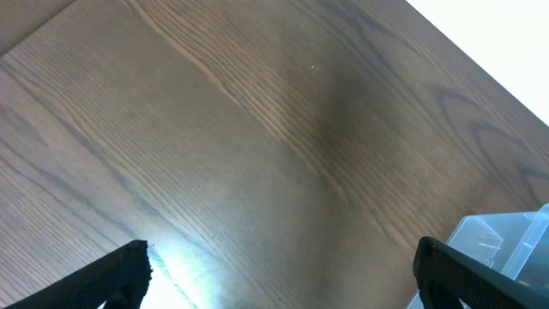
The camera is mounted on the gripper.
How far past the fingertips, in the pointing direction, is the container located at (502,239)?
207 millimeters
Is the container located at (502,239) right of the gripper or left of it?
right
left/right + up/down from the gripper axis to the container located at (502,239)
right by 298 millimeters, then down by 188 millimeters
